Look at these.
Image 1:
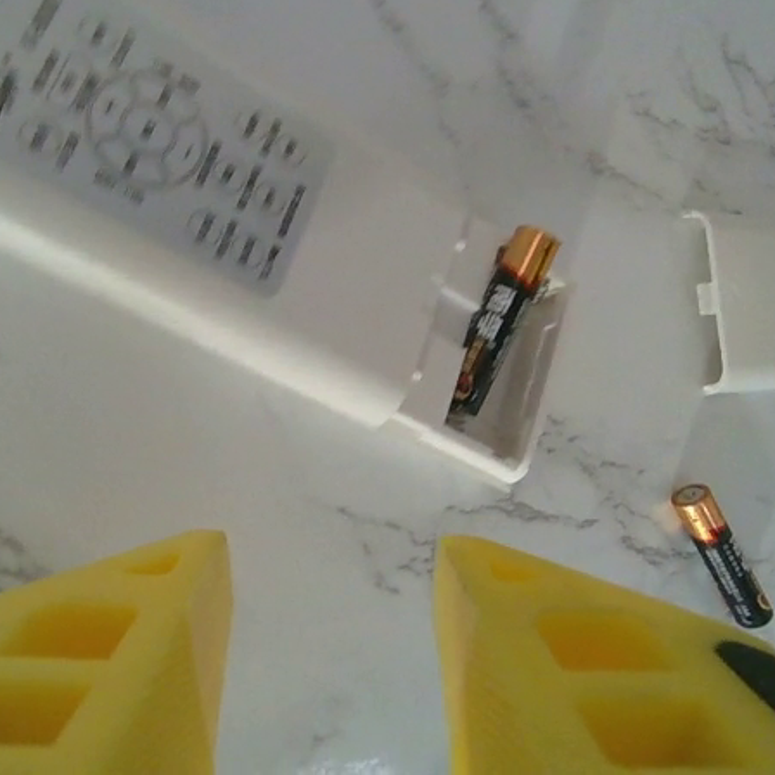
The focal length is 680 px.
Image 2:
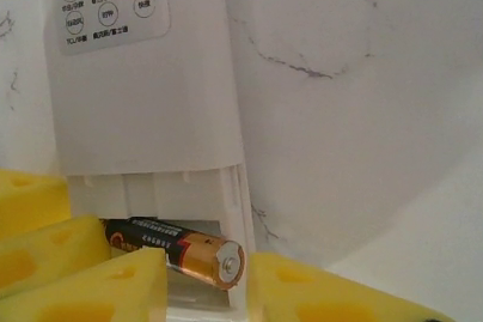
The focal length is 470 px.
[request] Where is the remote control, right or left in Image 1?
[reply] Left
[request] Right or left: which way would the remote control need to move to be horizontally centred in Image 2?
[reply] Right
